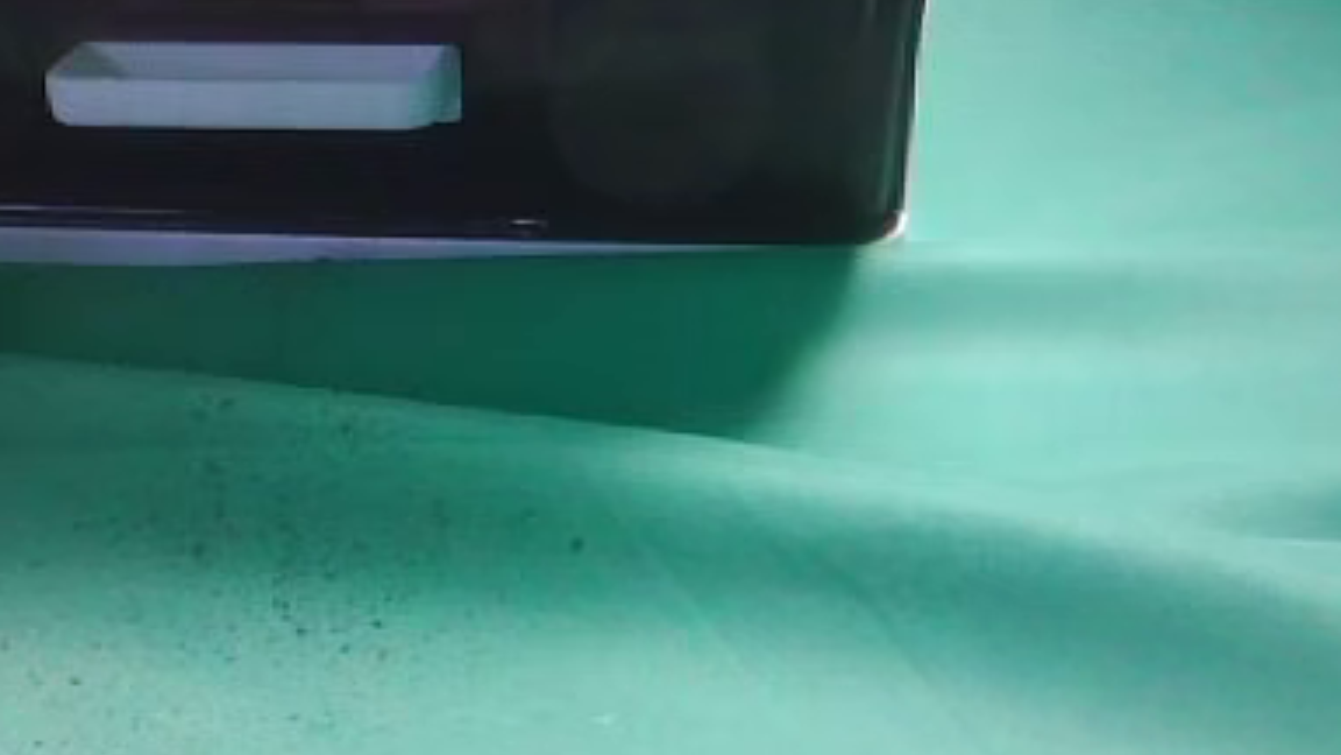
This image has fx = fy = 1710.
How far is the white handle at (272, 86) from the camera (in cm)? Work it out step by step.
True size ≈ 9.4 cm
Opposite edges: (47, 83), (459, 89)
Size in pixels = √((459 - 47)² + (89 - 83)²) = 412 px
Distance from the camera = focal length × true size / size in pixels = 1710 × 9.4 / 412 = 39.0 cm
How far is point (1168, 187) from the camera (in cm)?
46.7
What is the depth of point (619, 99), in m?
0.414
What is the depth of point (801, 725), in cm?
29.5
